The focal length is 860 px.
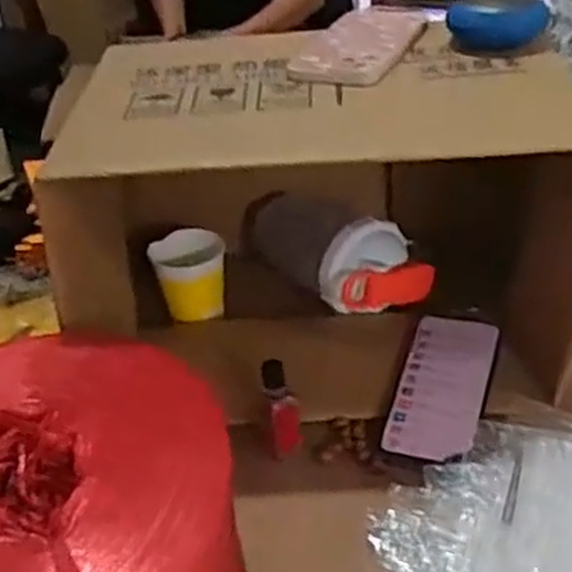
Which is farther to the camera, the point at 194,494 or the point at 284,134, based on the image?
the point at 284,134

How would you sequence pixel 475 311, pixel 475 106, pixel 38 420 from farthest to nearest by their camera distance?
pixel 475 311 > pixel 475 106 > pixel 38 420

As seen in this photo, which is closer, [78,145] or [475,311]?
[78,145]

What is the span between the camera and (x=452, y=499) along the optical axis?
59.7 cm

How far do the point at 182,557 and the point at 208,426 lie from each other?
107 millimetres

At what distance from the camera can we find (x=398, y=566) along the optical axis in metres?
0.59

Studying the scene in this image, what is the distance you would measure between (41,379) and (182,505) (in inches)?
6.94

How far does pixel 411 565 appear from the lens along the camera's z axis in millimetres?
588

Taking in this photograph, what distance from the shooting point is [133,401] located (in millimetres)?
587

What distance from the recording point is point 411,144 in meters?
0.63

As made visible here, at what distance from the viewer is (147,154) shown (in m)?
0.62

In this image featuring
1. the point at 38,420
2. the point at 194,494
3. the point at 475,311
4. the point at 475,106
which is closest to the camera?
the point at 194,494

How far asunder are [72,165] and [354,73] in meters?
0.25

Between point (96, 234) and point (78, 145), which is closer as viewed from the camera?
point (78, 145)

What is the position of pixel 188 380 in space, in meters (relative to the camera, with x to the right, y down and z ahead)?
(-0.069, 0.067, 0.601)

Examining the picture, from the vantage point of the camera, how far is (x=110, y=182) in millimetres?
718

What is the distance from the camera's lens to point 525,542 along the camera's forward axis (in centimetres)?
56.1

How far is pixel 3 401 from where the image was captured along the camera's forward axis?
1.999 feet

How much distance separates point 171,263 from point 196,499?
0.34 metres

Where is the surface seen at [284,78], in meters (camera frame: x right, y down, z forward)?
(-0.002, -0.172, 0.724)

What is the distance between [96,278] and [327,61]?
0.866ft

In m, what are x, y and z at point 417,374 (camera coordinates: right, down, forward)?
(0.112, 0.076, 0.738)
